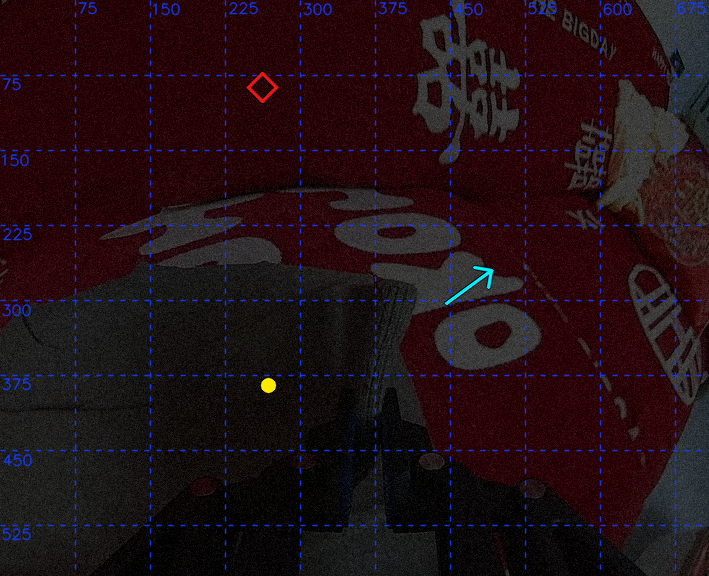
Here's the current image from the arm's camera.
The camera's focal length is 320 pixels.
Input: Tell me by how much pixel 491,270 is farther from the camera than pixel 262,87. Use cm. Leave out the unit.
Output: 10
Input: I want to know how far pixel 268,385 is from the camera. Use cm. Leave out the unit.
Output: 19
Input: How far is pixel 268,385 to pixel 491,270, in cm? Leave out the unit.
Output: 26
